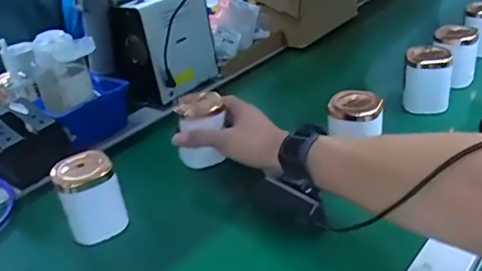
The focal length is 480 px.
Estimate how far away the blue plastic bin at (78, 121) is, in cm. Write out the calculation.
Endpoints: (55, 119), (128, 82)
Physical size ≈ 10.9 cm
Apparent size = sqrt((128 - 55)^2 + (119 - 82)^2) = 82 px
Distance from the camera = focal length * physical size / apparent size = 480 * 10.9 / 82 = 63.8 cm
